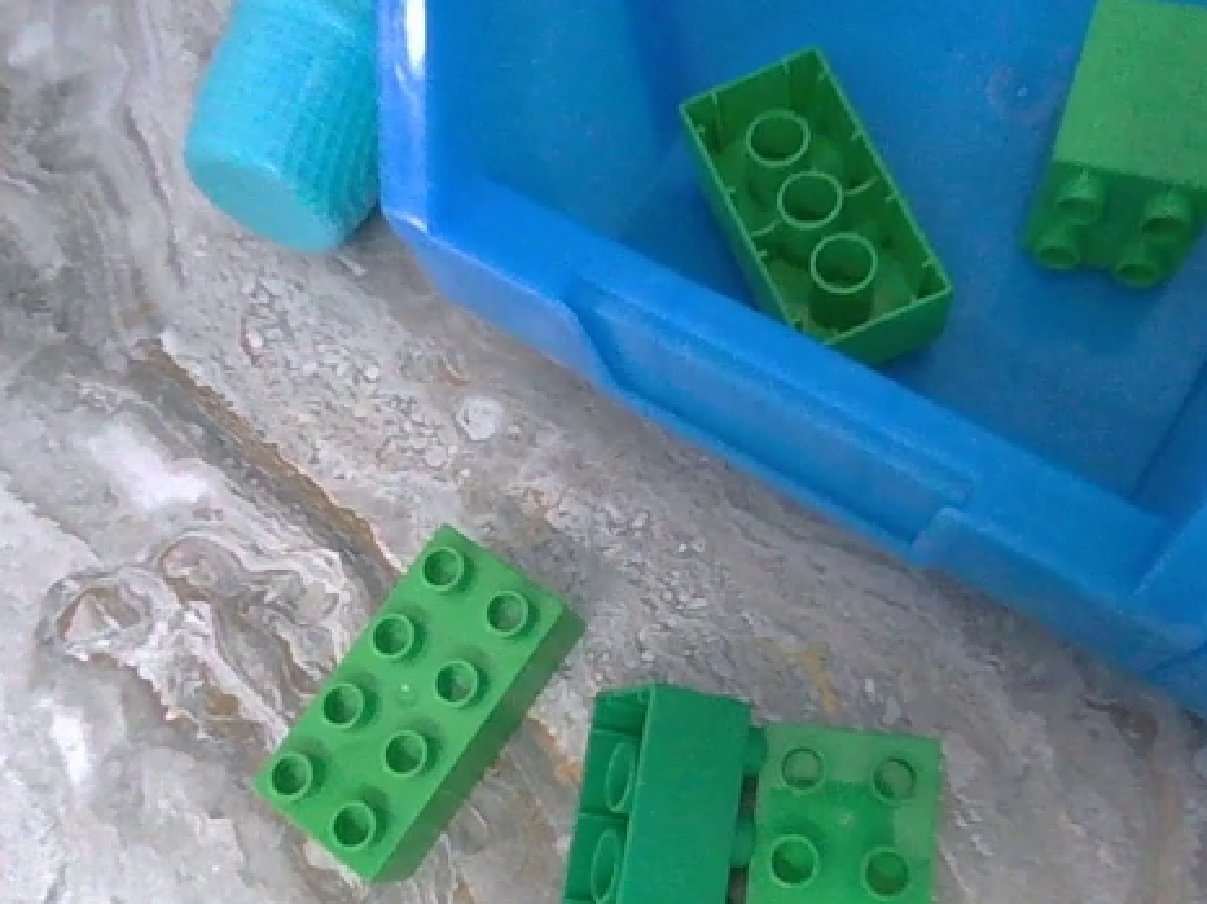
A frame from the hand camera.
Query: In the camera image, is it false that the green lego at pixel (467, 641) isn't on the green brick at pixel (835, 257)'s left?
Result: yes
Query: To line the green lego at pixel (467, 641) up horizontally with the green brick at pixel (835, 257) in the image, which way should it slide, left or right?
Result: right
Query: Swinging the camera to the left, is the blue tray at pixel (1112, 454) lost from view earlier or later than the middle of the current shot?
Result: earlier
